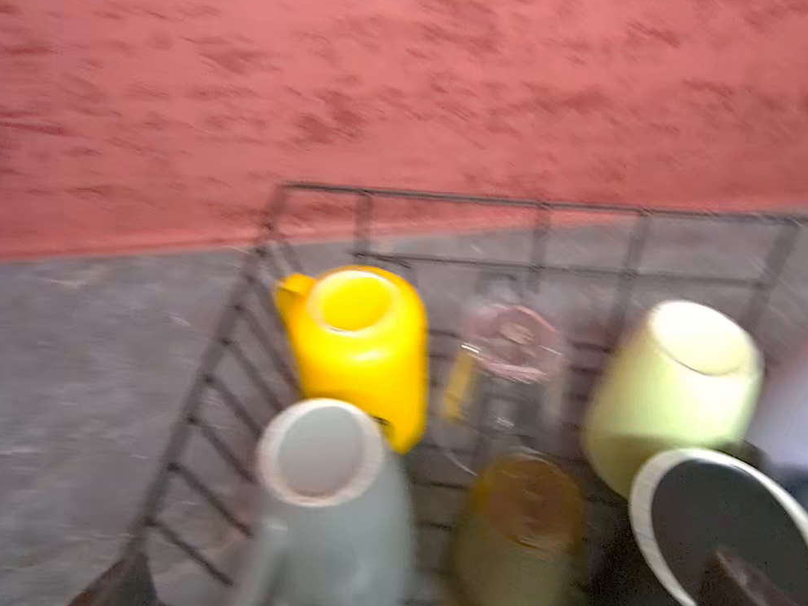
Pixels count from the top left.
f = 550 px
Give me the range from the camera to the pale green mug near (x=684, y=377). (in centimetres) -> Maybe 29.4 cm.
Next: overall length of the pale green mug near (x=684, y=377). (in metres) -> It comes to about 0.122 m.
